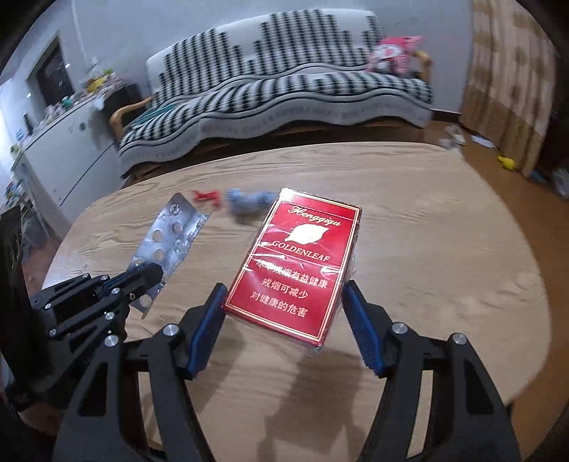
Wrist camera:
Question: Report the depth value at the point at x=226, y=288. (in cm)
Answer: 10.7 cm

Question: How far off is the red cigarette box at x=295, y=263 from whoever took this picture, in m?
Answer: 0.113 m

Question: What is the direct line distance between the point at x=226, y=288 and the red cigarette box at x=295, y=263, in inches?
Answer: 1.5 in

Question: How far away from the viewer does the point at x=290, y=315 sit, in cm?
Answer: 9.8 cm

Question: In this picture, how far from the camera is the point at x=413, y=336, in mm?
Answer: 65 mm

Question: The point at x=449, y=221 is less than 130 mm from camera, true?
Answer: nope

